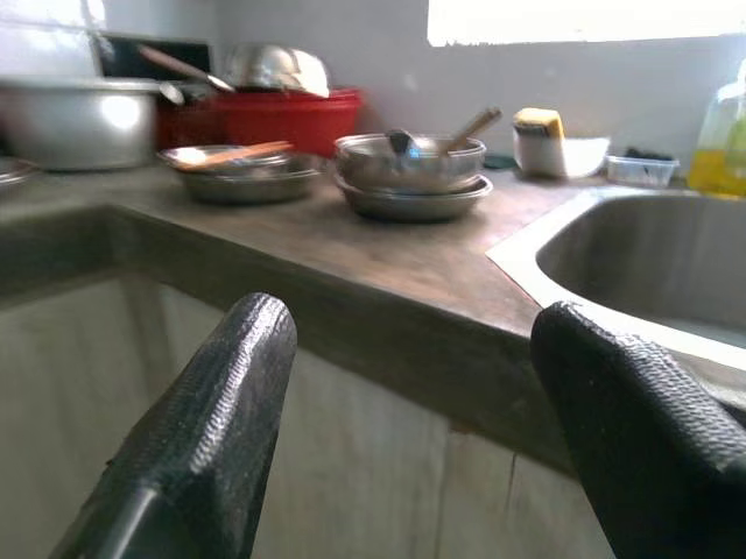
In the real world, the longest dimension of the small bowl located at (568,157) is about 4.9 inches.
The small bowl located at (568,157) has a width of 2.1 inches.
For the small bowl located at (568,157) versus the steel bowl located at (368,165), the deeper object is the small bowl.
